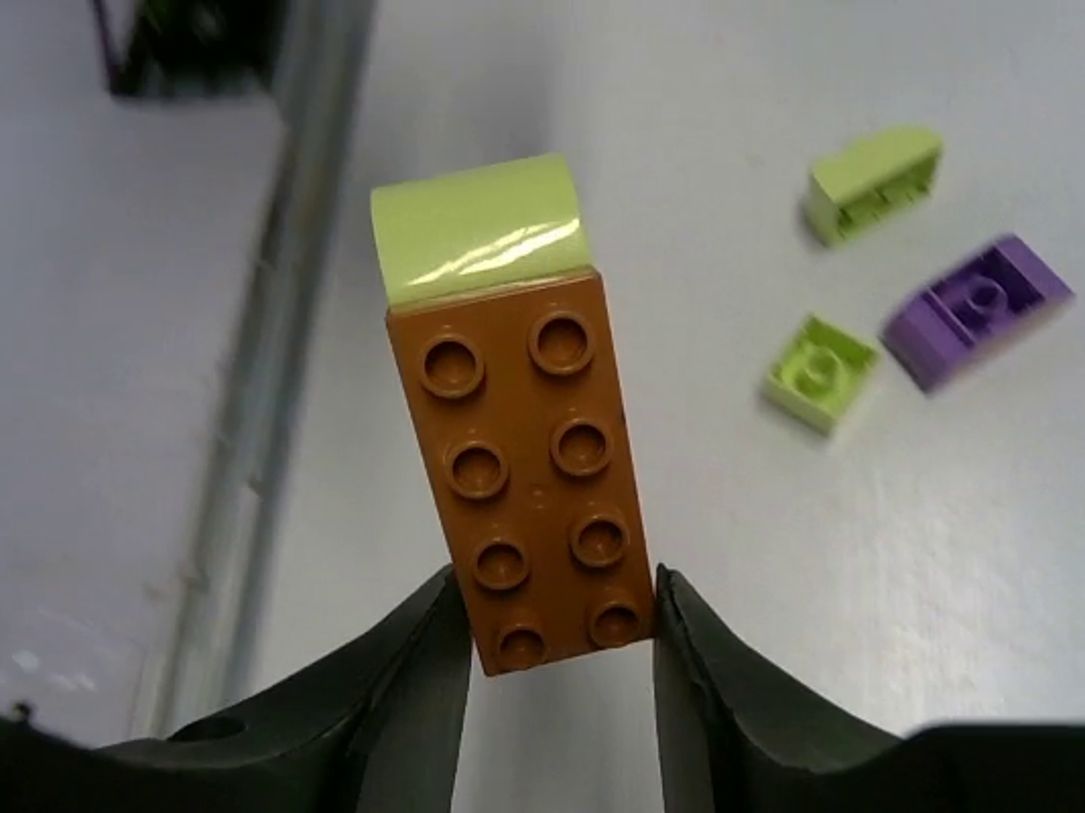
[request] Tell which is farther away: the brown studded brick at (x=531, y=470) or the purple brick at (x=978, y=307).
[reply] purple brick
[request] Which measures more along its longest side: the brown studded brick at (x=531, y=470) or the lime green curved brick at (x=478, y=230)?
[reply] brown studded brick
